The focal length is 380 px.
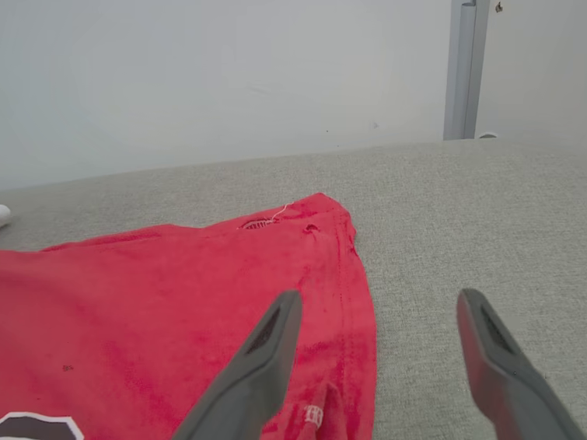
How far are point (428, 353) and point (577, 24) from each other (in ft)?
1.797

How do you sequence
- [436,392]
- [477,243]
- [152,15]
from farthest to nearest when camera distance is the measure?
[152,15]
[477,243]
[436,392]

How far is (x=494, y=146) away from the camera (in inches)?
14.24

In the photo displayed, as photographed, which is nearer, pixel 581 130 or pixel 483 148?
pixel 483 148

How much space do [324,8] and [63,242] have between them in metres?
0.381

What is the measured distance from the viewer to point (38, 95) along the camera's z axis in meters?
0.559

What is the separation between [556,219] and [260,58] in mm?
410

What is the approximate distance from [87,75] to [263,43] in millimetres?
226

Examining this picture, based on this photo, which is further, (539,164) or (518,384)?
(539,164)

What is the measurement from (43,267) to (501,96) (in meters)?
0.579

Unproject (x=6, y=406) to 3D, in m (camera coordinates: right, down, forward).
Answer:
(-0.138, 0.091, 0.207)

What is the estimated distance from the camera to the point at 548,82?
520mm

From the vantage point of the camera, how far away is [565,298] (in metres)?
0.200

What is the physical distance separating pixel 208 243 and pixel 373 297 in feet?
0.387

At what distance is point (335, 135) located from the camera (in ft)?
1.891

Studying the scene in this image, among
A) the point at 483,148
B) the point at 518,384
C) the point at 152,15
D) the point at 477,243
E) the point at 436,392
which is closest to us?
the point at 518,384

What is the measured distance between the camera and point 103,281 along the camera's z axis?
0.268m

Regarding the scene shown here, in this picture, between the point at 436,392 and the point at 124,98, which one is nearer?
the point at 436,392

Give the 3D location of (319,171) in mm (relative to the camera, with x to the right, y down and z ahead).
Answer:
(25, -45, 362)

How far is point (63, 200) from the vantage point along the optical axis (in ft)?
1.301

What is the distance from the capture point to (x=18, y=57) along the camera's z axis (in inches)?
20.96

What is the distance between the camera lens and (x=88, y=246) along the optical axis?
0.980 feet

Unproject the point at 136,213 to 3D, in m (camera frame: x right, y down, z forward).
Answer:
(-0.127, -0.005, 0.347)
